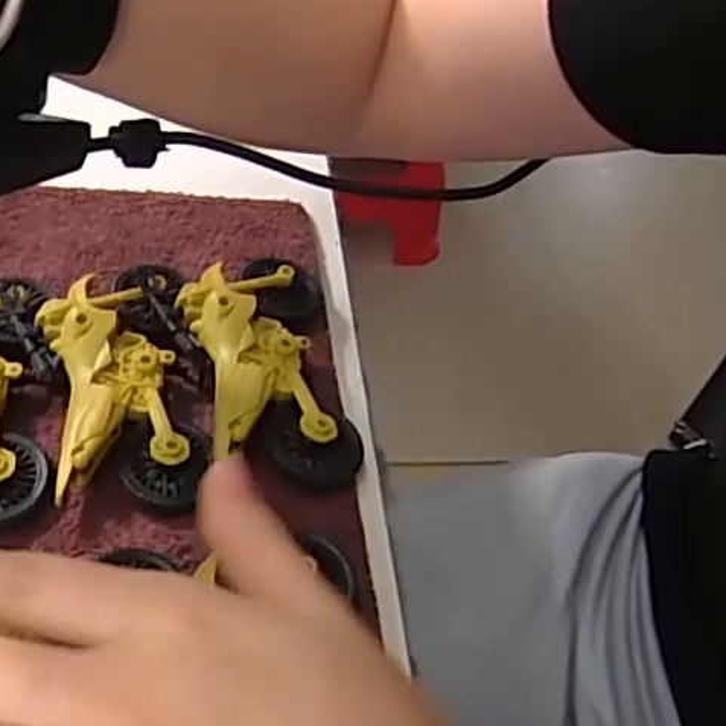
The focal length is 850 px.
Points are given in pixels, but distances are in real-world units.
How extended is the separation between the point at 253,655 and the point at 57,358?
0.184m

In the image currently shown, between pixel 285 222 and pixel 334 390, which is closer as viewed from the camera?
pixel 334 390

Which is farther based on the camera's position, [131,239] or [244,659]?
[131,239]

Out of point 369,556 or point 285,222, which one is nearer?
point 369,556

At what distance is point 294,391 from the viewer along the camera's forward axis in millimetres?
329

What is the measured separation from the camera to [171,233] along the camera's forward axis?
1.330 ft

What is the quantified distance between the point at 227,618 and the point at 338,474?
0.465 ft

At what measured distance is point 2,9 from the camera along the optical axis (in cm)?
20.7

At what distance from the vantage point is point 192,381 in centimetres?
34.4

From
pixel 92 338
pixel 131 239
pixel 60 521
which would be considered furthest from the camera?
pixel 131 239

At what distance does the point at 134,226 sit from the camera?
0.407 m

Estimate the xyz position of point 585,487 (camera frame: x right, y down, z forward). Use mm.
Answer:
(125, 72, 505)

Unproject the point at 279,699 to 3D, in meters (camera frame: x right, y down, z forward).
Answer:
(-0.017, 0.068, 0.170)

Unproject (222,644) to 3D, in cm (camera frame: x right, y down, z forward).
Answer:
(-3.0, 5.9, 17.6)

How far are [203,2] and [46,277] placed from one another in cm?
16.0

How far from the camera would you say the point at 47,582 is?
0.193 m

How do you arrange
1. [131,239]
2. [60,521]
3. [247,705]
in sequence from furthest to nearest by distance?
[131,239], [60,521], [247,705]

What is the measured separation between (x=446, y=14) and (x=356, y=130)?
56mm

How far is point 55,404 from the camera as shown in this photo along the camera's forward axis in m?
0.325

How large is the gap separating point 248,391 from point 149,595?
138 mm

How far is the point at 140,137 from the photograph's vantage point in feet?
0.987

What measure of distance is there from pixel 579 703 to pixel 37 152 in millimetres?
342

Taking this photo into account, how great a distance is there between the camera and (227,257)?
400 millimetres
